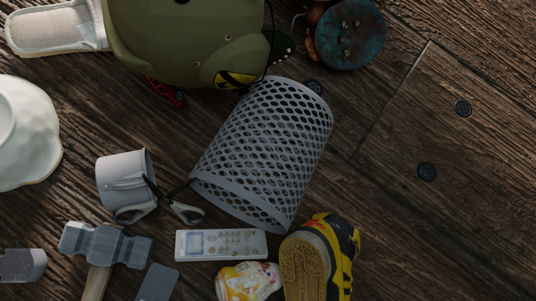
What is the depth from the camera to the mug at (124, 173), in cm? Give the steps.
Edge pixels: (96, 187), (154, 172)
Actual size across the line of sight ≈ 8.3 cm
Size in the image = √((154 − 96)² + (187 − 172)²) = 60 px
Focal length ≈ 380 px
Distance = focal length × actual size ÷ size in the image = 380 × 8.3 ÷ 60 = 52.6 cm
